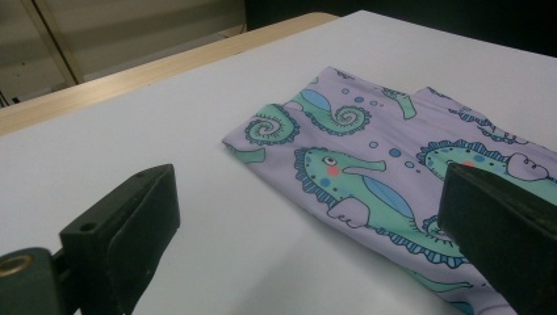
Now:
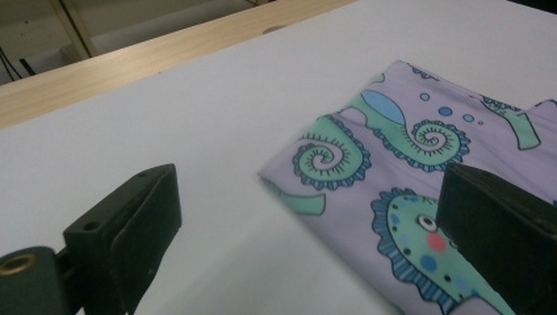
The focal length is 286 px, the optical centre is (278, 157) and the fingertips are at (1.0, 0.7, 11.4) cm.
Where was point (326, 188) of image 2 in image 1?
[265, 144]
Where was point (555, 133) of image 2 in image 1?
[426, 107]
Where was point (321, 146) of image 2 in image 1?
[265, 121]
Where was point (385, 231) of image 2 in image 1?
[301, 167]
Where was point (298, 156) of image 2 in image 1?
[249, 128]
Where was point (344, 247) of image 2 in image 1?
[275, 179]
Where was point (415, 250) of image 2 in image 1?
[318, 175]
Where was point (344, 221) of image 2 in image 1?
[276, 163]
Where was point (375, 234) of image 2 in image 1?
[295, 169]
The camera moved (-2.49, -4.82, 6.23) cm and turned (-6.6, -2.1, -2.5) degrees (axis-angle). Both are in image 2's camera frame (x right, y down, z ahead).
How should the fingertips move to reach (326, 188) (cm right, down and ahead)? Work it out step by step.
Match in image 1: (265, 144)
Lens distortion: small
Corrected for the turn = (265, 144) rotated by (6.6, 2.1, 2.5) degrees = (277, 110)
Shift in y = 110 - 188 = -78 px
Pixels from centre = 110 - 157 = -47 px
Depth = (focal length * move down - pixels from centre * move ahead) / shift = (286 * (-4.82) - (-47) * 6.23) / (-78) = (-1378.52 - (-292.81)) / (-78) = -1085.71 / (-78) = 13.9 cm
Right of the camera = (x - centre x) * depth / focal length = (326 - 278) * 13.9 / 286 = 2.3 cm
Down from the camera = (y - centre y) * depth / focal length = (188 - 157) * 13.9 / 286 = 1.5 cm
From the fingertips = (right, down, depth) - fingertips = (2.3, 1.5, 13.9) - (1.0, 0.7, 11.4) = (1.3, 0.8, 2.5) cm
Between the fingers? no
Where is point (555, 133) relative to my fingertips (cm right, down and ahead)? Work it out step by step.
Match in image 1: (426, 107)
Lens distortion: small
Corrected for the turn = (426, 107) rotated by (6.6, 2.1, 2.5) degrees = (447, 78)
Shift in x = 447 - 555 = -108 px
Pixels from centre = 447 - 278 = 169 px
Depth = (focal length * move right - pixels from centre * move ahead) / shift = (286 * (-2.49) - 169 * 6.23) / (-108) = (-712.14 - 1052.87) / (-108) = -1765.01 / (-108) = 16.3 cm
Right of the camera = (x - centre x) * depth / focal length = (555 - 278) * 16.3 / 286 = 15.8 cm
Down from the camera = (y - centre y) * depth / focal length = (133 - 157) * 16.3 / 286 = -1.4 cm
From the fingertips = (right, down, depth) - fingertips = (15.8, -1.4, 16.3) - (1.0, 0.7, 11.4) = (14.8, -2.1, 4.9) cm
Between the fingers? no
